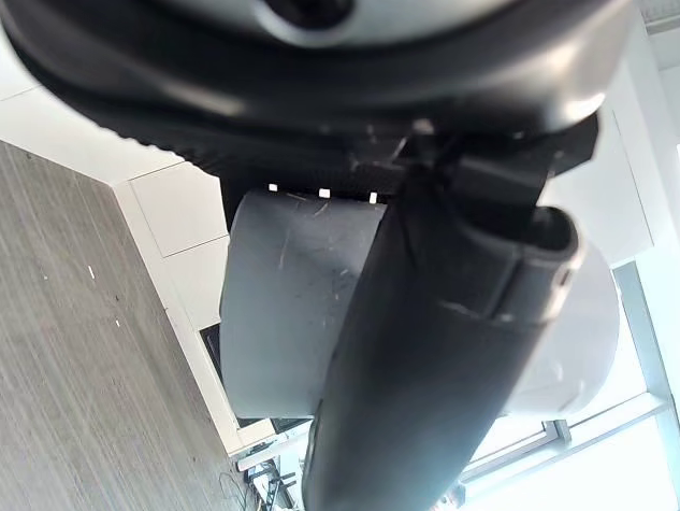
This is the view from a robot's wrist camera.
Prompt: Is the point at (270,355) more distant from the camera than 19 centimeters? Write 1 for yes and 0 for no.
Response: 0

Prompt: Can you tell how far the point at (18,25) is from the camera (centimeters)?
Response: I'd say 4.7 centimeters.

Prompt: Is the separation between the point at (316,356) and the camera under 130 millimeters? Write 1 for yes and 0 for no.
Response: 1

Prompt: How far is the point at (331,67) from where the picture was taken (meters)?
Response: Maybe 0.047 meters.

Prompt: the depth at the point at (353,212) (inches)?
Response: About 3.5 inches.

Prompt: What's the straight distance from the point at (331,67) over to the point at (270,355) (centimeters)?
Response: Roughly 6.4 centimeters in a straight line.

